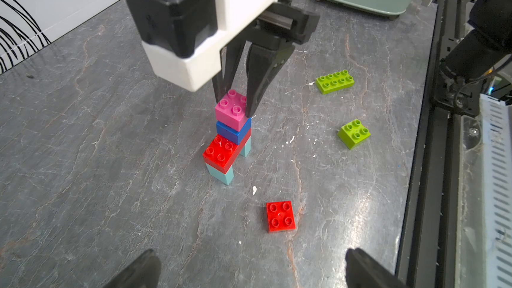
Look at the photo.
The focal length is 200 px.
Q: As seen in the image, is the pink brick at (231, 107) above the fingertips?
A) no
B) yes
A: B
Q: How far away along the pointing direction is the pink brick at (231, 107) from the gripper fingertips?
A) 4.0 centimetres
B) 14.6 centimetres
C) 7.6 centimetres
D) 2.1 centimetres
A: B
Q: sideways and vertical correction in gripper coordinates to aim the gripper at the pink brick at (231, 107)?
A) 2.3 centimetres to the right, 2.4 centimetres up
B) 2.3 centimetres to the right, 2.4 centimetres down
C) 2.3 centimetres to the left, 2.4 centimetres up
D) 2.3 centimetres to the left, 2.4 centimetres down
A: C
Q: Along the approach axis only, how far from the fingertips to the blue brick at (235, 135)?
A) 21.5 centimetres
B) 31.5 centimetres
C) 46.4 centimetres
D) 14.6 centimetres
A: D
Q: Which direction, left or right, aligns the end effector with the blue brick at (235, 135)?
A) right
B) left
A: B
